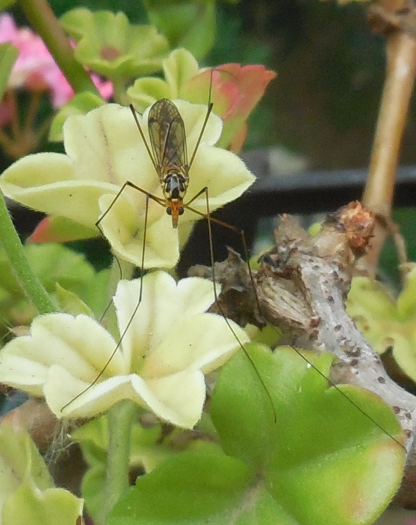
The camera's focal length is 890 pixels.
Input: Which one is farther, camera-wise: the crane fly at pixel (174, 205) or the green leaf at pixel (114, 44)?
Output: green leaf
